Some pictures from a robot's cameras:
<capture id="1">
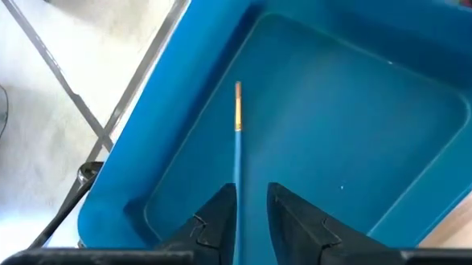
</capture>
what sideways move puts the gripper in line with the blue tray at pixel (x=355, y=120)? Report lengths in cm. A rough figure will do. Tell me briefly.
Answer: Should be 8 cm right.
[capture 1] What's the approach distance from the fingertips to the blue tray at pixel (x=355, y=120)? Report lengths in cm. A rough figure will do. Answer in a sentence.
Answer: The blue tray at pixel (x=355, y=120) is 8 cm ahead.
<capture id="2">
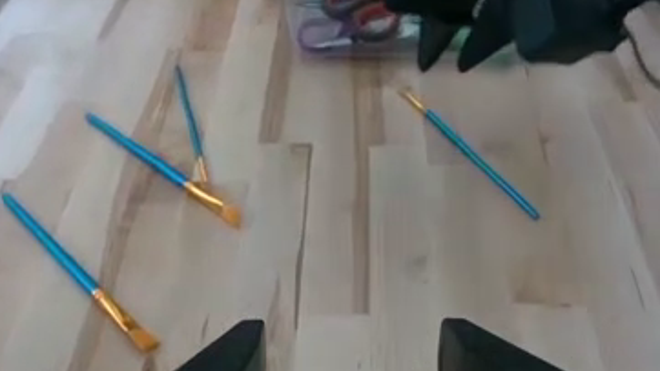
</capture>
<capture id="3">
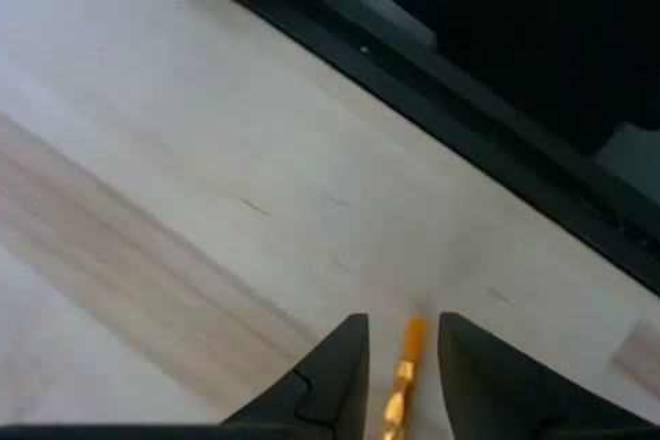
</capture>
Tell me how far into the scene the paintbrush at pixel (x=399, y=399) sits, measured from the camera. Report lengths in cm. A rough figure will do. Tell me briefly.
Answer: 12 cm from the camera.
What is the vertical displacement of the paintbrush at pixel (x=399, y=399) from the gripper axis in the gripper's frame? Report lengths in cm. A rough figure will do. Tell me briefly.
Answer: 2 cm down in the tool frame.
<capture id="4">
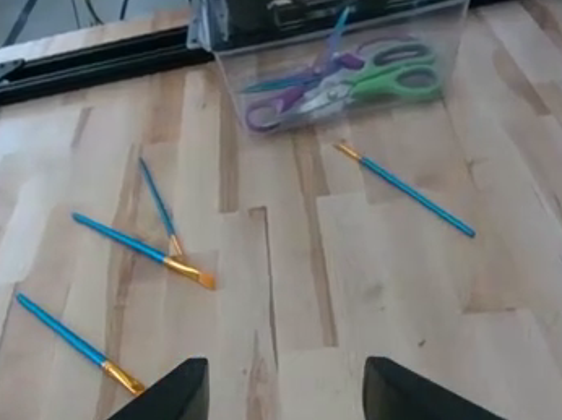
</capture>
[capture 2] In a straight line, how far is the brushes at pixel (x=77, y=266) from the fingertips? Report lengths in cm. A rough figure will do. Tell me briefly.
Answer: approx 32 cm
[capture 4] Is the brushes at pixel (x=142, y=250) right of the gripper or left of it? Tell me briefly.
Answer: From what I can see, left.
